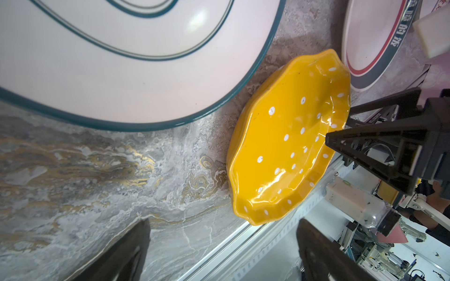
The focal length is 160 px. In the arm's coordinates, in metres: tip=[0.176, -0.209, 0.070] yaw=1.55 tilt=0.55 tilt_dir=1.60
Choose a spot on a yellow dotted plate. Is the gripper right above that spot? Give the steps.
Yellow dotted plate: at (279, 157)
Spot straight below the gripper: (188, 172)
Offset right in the picture ≈ 0.108 m
Offset up in the picture ≈ -0.015 m (as if seen from straight overhead; perspective puts the point's pixel above the landing spot)
Picture right, in the arm's axes = (cos(yaw), sin(yaw)) = (cos(1.55), sin(1.55)) = (0.021, 1.000)
Picture up, in the arm's axes = (-sin(yaw), cos(yaw)) = (-1.000, 0.021)
Move = offset right · picture right + offset up · picture up = 0.108 · (0.021, 1.000) + (-0.015) · (-1.000, 0.021) = (0.017, 0.108) m
Goal = tip + move = (0.176, -0.209) + (0.017, 0.108) = (0.193, -0.101) m
Length of the move = √(0.017² + 0.108²) = 0.109 m
Lined up (within 0.02 m)? 0.109 ≥ 0.02, so no
